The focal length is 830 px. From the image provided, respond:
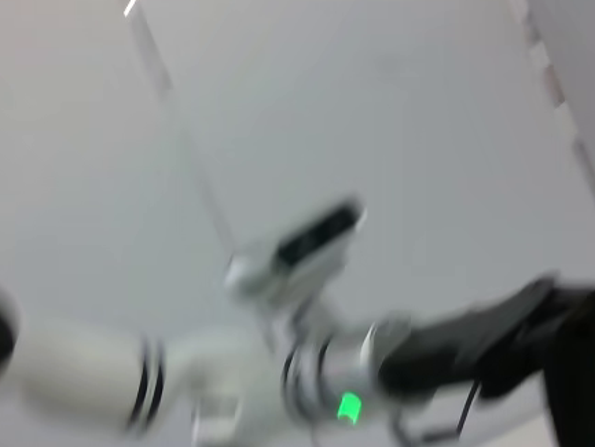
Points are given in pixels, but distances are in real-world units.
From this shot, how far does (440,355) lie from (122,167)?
0.540 metres

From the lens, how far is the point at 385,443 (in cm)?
90.8

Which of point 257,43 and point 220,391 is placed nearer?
point 220,391

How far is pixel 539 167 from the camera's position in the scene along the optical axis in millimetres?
954

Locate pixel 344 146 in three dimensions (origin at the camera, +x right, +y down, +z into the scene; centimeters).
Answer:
(5.2, -8.5, 92.4)

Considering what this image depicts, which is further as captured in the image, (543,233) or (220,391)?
(543,233)

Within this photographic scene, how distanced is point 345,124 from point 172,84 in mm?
194

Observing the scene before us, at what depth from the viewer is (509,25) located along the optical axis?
3.138 feet

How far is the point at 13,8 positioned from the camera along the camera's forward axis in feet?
2.899

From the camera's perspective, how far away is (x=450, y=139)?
941 millimetres

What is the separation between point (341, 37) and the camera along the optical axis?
3.050 feet

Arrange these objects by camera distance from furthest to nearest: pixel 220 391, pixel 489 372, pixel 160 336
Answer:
pixel 160 336, pixel 220 391, pixel 489 372

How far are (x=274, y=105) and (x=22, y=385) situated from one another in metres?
0.489

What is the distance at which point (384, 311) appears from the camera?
91.9cm

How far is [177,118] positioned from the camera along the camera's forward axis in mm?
900

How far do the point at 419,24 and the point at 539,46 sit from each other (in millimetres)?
140

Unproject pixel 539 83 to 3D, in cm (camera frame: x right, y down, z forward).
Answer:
(27.5, -15.9, 95.9)

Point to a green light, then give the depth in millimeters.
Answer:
[351,407], 488 millimeters
